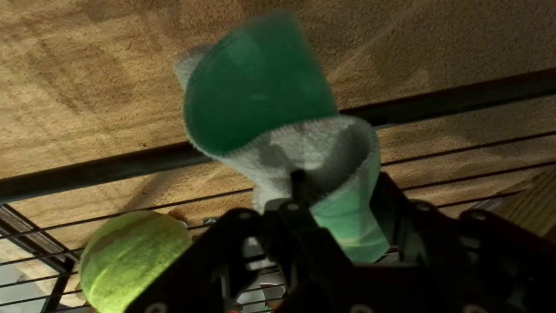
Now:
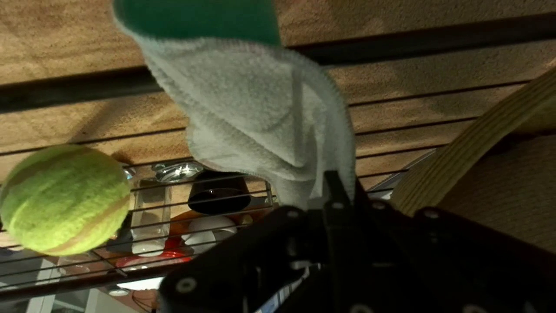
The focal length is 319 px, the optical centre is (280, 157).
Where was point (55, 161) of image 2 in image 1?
[130, 228]
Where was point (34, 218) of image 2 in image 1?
[112, 285]
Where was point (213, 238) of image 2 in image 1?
[263, 294]
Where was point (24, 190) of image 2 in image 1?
[104, 257]
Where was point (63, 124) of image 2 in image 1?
[126, 186]
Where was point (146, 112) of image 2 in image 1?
[202, 172]
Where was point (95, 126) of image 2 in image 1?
[154, 186]
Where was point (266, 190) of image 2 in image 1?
hidden
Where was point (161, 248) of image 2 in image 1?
hidden
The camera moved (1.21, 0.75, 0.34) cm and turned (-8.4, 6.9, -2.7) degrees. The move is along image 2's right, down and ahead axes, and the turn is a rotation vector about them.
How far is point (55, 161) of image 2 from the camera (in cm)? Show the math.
Match in image 1: (130, 228)
Lens distortion: small
Without the rotation = (130, 228) rotated by (8.4, -6.9, 2.7) degrees = (81, 175)
Parallax in x = 81 - 55 = 26 px
Pixels from centre = 81 - 280 = -199 px
Depth = (focal length * move right - pixels from centre * move ahead) / parallax = (319 * 1.21 - (-199) * 0.34) / 26 = (385.99 - (-67.66)) / 26 = 453.65 / 26 = 17.4 cm
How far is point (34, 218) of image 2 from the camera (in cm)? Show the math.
Match in image 1: (112, 285)
Lens distortion: small
Without the rotation = (112, 285) rotated by (8.4, -6.9, 2.7) degrees = (64, 232)
Parallax in x = 64 - 34 = 30 px
Pixels from centre = 64 - 280 = -216 px
Depth = (focal length * move right - pixels from centre * move ahead) / parallax = (319 * 1.21 - (-216) * 0.34) / 30 = (385.99 - (-73.44)) / 30 = 459.43 / 30 = 15.3 cm
